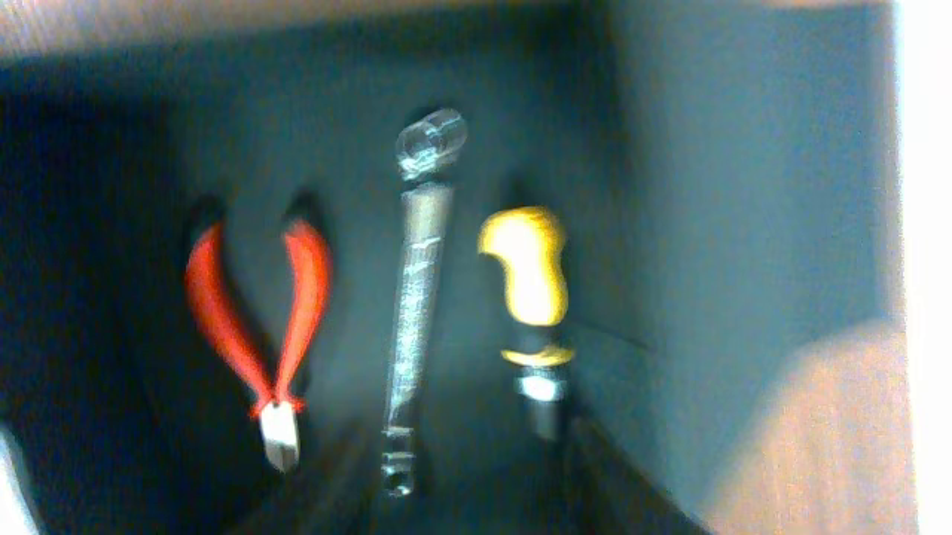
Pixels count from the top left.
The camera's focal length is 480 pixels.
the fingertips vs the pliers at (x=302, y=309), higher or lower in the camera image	Lower
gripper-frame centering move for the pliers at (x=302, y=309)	Left by 7 centimetres, down by 3 centimetres
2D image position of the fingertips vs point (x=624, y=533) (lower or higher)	Higher
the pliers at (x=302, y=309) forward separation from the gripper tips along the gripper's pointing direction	10 centimetres
